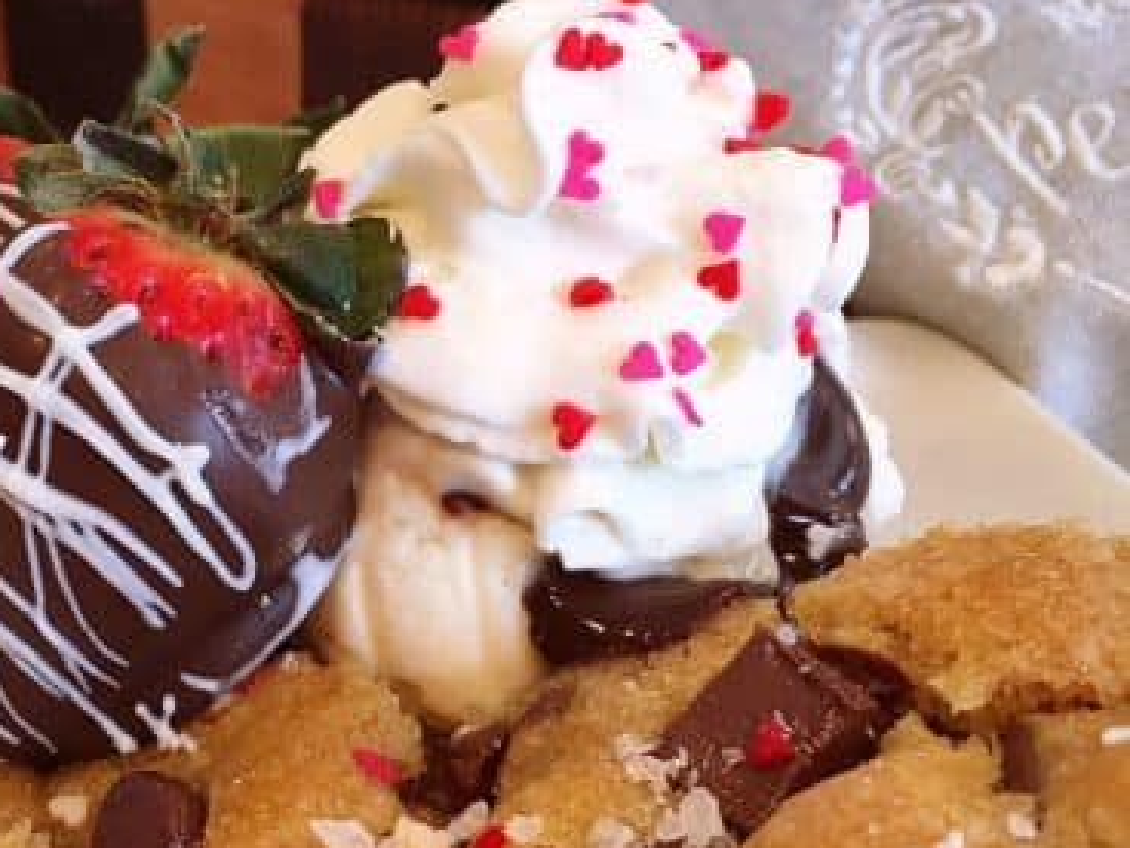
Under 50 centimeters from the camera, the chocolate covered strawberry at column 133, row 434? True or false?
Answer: True
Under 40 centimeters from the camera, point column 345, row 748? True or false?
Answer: True
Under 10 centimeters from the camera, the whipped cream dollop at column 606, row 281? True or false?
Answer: False
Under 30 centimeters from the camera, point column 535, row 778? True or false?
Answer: True
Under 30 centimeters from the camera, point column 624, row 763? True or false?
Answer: True
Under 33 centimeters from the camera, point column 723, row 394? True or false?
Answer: True
